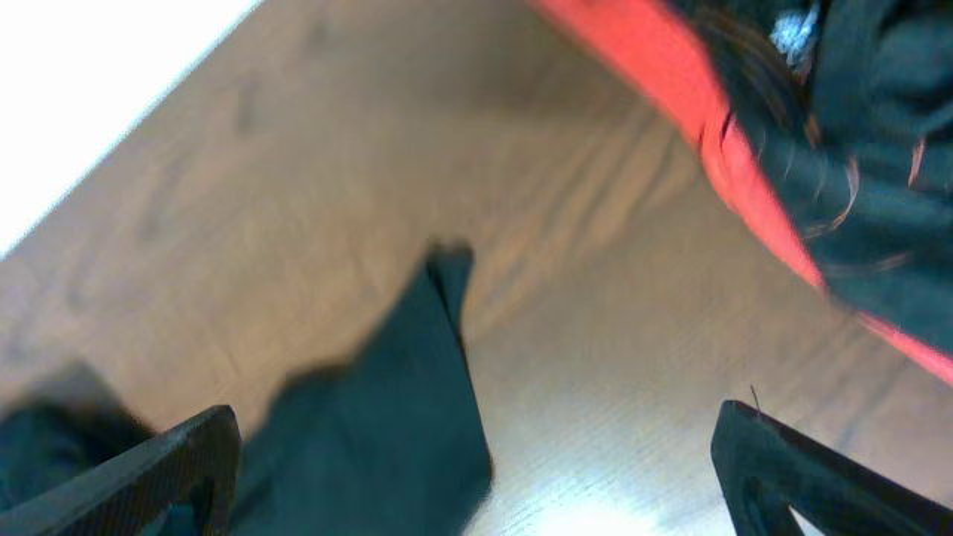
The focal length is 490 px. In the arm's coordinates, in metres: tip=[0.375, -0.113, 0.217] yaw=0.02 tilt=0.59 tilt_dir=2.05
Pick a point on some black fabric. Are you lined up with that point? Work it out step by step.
Black fabric: pixel (849, 127)
Going straight down, the gripper lands at: (574, 350)
Error right in the picture ≈ 0.151 m
Error up in the picture ≈ 0.124 m
Picture right, in the arm's axes = (cos(yaw), sin(yaw)) = (cos(0.02), sin(0.02)) = (1.000, 0.020)
Picture up, in the arm's axes = (-sin(yaw), cos(yaw)) = (-0.020, 1.000)
Move = error right × picture right + error up × picture up = 0.151 × (1.000, 0.020) + 0.124 × (-0.020, 1.000) = (0.149, 0.127) m
Goal = tip + move = (0.375, -0.113) + (0.149, 0.127) = (0.524, 0.014) m
Length of the move = √(0.149² + 0.127²) = 0.196 m
Lined up (within 0.02 m)? 0.196 ≥ 0.02, so no
